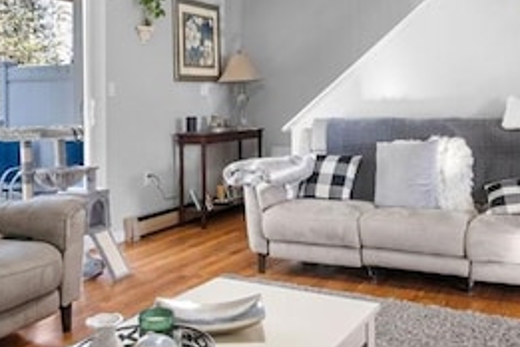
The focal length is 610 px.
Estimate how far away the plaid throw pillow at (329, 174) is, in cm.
385.4
